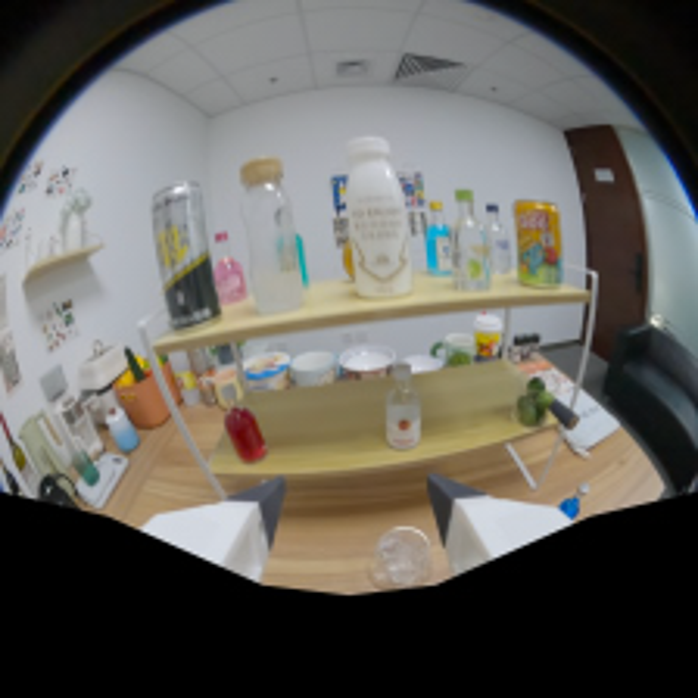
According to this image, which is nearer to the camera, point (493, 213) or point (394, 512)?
point (493, 213)

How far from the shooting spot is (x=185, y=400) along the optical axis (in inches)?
28.83

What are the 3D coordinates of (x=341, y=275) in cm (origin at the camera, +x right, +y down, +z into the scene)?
(-5.9, -56.3, 198.8)

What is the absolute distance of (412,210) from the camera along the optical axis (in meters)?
1.813

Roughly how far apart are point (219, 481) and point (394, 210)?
544mm

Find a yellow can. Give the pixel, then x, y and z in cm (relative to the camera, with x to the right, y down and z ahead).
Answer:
(537,244), at (18.7, -10.6, 20.6)

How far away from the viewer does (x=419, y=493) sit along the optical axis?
39.5 cm

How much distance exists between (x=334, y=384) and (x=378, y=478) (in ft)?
0.607

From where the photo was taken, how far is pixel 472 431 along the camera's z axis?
0.298 m

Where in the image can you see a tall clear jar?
[272,238]

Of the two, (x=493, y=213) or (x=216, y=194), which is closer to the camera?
(x=493, y=213)

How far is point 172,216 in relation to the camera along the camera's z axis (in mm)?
182

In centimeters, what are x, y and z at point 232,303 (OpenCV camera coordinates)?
(-15.2, -6.1, 32.8)

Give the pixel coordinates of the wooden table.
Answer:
(624, 468)

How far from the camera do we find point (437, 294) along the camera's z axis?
0.756ft

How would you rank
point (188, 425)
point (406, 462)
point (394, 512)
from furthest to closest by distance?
point (188, 425)
point (394, 512)
point (406, 462)

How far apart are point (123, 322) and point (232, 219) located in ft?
4.181

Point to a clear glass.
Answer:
(400,556)

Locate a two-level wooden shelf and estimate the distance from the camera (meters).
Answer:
(375, 313), 0.211 meters

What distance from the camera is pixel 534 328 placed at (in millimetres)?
2210

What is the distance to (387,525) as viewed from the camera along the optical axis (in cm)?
34.9

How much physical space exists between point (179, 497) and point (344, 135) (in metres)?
2.269

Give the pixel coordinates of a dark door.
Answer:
(612, 235)
